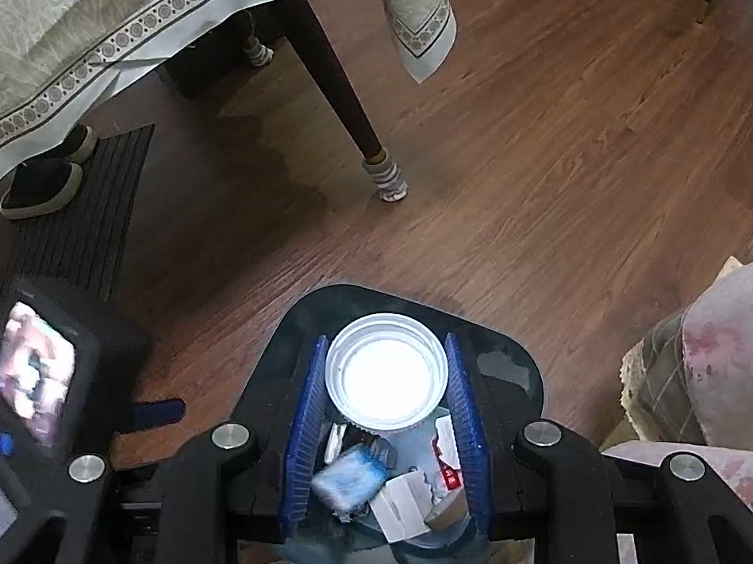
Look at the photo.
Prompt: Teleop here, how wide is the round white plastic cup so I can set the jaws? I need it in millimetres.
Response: 32

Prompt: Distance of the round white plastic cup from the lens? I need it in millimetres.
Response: 125

